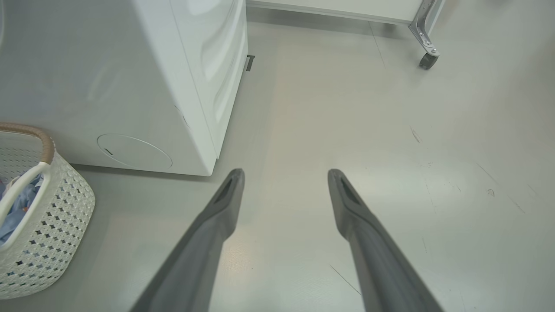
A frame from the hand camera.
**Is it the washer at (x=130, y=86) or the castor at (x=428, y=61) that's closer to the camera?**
the washer

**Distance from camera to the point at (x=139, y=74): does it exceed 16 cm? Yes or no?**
yes

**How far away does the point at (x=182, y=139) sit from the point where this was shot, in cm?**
29.6 cm

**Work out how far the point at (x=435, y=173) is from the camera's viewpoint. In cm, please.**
46.5 cm

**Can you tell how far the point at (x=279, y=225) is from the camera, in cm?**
38.1 cm

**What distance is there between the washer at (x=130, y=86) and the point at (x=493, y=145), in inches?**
30.5 in

